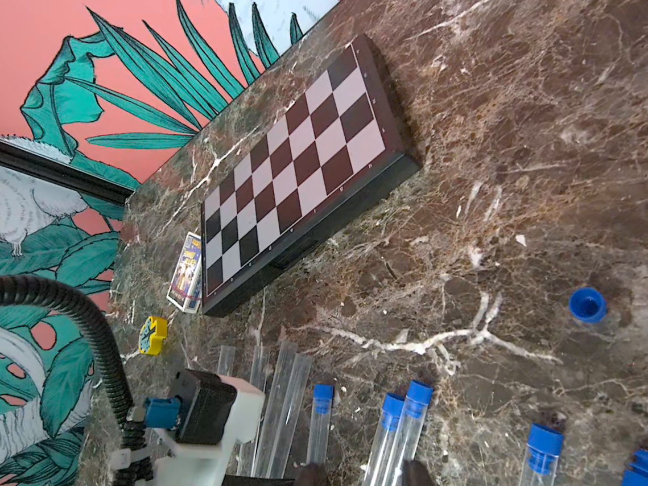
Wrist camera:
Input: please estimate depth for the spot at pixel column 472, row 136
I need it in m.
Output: About 0.276 metres from the camera.
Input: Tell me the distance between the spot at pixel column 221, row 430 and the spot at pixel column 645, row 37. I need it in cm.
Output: I get 32.2 centimetres.
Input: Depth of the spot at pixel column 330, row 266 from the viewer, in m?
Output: I'd say 0.348 metres.
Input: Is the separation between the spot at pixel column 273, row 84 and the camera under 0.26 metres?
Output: No
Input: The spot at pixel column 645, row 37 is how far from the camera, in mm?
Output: Approximately 209 millimetres.
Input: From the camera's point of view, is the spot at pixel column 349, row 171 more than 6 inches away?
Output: Yes
